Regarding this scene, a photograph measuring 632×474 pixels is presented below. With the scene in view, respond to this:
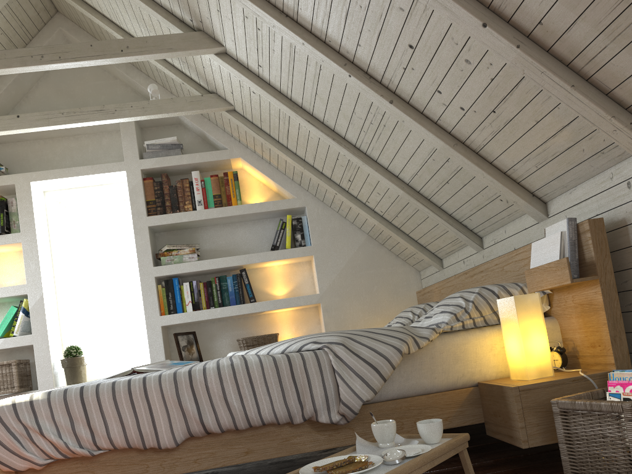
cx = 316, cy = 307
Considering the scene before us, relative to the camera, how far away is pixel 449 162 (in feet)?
7.01

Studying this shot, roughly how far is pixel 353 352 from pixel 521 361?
0.49m

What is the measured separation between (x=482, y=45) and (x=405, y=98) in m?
0.53

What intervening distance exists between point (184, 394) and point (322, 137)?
150 centimetres

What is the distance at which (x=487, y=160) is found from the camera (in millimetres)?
1957

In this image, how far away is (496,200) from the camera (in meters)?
2.17

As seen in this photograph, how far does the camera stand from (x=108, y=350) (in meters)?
3.78

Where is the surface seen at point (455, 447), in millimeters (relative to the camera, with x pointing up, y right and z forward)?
(-342, 339, 1322)

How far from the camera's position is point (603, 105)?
1.36m

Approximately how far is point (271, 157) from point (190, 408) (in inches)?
88.7

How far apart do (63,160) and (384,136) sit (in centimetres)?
248

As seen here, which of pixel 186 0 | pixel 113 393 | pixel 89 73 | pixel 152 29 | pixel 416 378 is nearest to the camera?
pixel 113 393

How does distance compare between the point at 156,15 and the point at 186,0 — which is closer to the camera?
the point at 186,0

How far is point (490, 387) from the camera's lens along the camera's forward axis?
166cm

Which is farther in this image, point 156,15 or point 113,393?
point 156,15

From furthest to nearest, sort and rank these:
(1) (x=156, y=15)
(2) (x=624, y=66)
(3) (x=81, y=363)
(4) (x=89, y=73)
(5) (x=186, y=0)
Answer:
(4) (x=89, y=73)
(3) (x=81, y=363)
(1) (x=156, y=15)
(5) (x=186, y=0)
(2) (x=624, y=66)

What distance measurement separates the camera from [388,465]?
1.22 metres

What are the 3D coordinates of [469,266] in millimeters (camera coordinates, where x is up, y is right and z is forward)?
(209, 781, 2753)

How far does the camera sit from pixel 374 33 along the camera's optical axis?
172 centimetres

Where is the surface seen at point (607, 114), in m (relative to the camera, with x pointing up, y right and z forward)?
(0.48, 0.73, 1.36)

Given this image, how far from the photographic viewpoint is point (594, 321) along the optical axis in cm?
160

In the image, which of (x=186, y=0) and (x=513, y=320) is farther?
(x=186, y=0)

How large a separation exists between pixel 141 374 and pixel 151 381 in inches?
7.9
